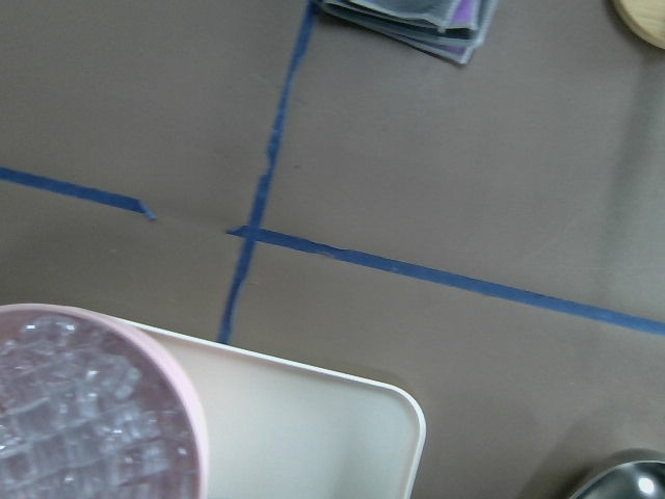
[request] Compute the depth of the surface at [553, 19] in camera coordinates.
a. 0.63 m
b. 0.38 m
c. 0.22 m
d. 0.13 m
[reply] b.
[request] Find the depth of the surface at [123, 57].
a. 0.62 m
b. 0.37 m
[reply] b.
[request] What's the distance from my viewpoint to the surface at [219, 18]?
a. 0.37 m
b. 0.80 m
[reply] a.
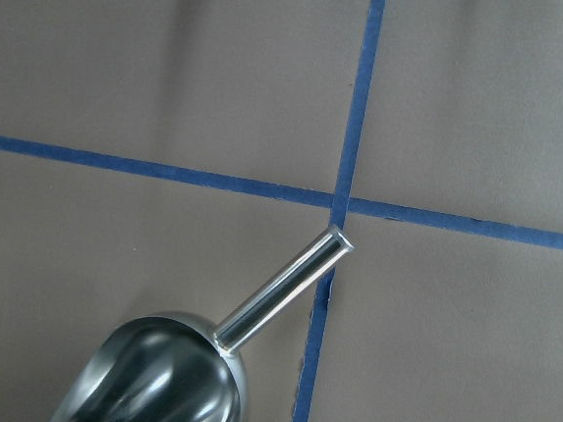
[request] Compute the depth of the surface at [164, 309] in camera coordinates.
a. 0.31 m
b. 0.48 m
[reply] a.
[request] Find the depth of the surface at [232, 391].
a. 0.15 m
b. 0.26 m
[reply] b.
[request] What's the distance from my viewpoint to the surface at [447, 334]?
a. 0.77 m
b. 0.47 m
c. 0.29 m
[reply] c.
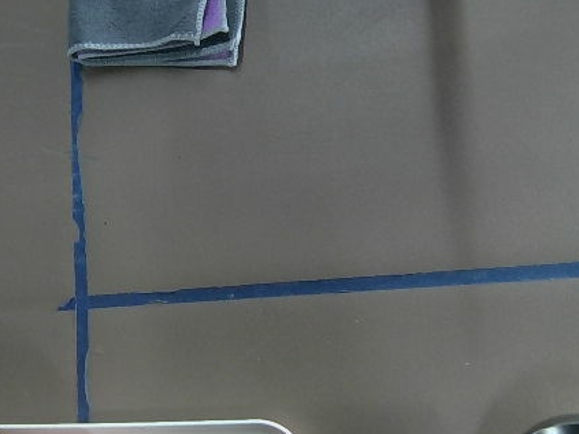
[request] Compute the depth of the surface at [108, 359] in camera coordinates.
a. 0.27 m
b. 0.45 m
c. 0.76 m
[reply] b.
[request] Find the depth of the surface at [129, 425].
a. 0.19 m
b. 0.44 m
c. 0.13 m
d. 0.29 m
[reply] b.
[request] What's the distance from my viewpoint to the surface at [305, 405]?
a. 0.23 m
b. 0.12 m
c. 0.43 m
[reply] c.
